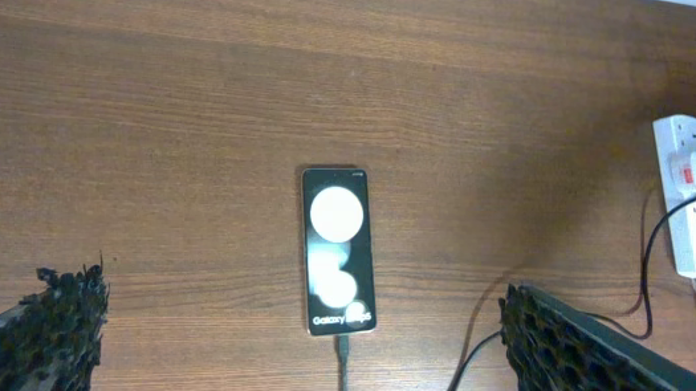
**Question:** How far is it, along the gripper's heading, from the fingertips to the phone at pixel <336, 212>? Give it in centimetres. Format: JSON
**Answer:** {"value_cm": 30.5}

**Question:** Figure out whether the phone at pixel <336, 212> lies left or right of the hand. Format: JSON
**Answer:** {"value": "right"}

